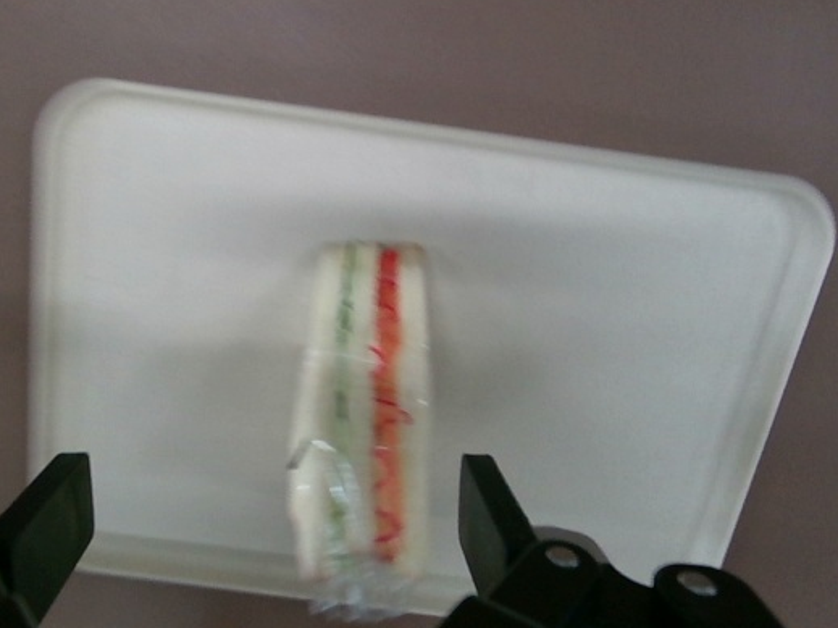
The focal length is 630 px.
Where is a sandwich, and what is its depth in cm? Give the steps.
Location: (364, 401)
Opposite edges: (290, 427), (427, 429)
Span in the image = √((427 − 290)² + (429 − 427)²) = 137 px
Real span ≈ 6.1 cm
Distance from the camera = focal length × real span ÷ span in the image = 630 × 6.1 ÷ 137 = 28.1 cm
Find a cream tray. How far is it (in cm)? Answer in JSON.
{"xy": [163, 270], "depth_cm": 31.1}
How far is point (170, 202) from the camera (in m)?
0.303
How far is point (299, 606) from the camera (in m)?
0.362
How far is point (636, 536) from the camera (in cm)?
34.5
